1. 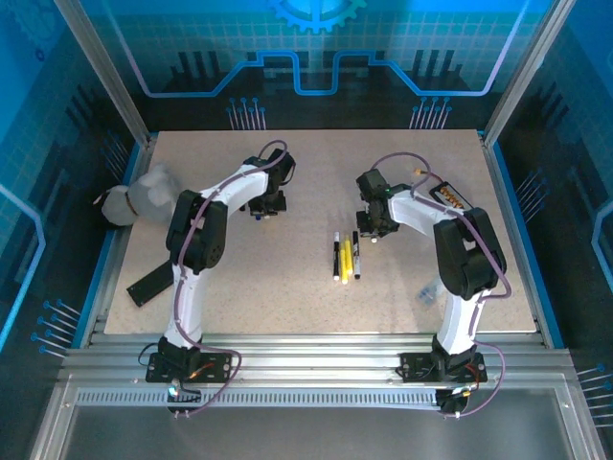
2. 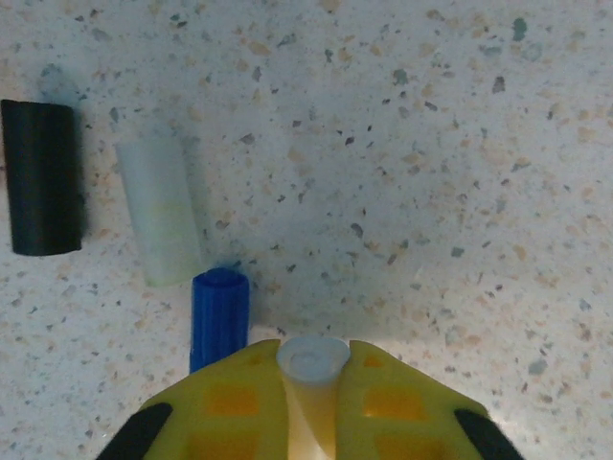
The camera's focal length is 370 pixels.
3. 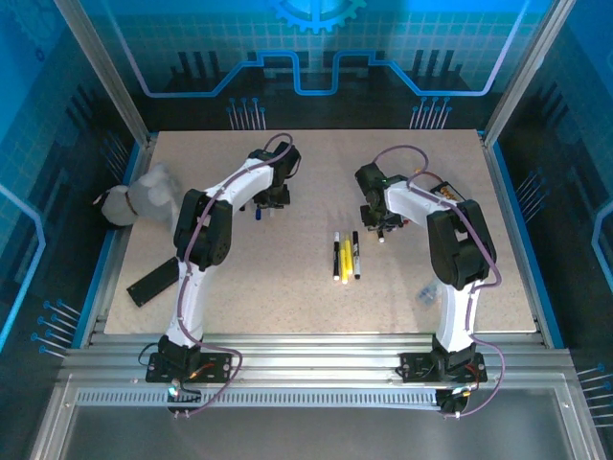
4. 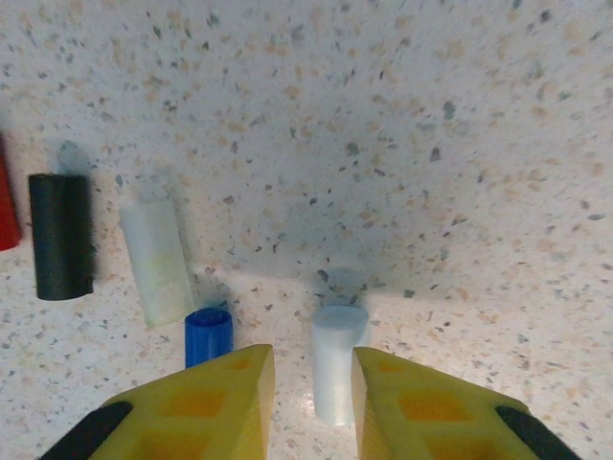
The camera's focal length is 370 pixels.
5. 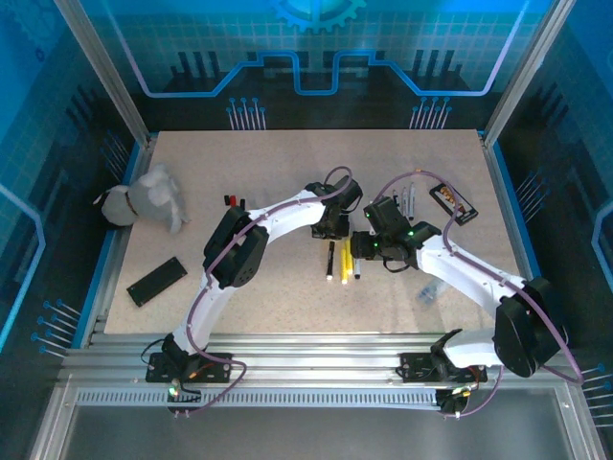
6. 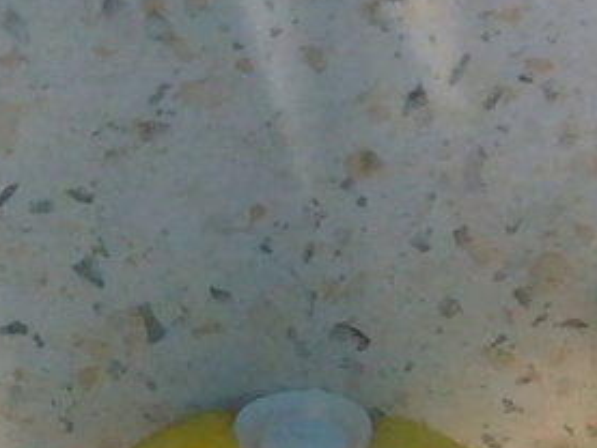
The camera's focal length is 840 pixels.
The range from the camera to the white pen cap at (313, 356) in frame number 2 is 8 centimeters.
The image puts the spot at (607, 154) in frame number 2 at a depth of 8 centimeters.
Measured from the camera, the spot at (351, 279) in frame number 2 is 10 centimeters away.
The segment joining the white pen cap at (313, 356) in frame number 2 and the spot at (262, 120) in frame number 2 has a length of 6 centimeters.
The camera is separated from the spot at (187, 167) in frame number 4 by 11 centimeters.
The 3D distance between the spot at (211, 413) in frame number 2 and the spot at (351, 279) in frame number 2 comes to 5 centimeters.
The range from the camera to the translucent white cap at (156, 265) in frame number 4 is 11 centimeters.
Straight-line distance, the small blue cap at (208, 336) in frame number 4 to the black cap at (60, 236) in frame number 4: 5 centimeters.
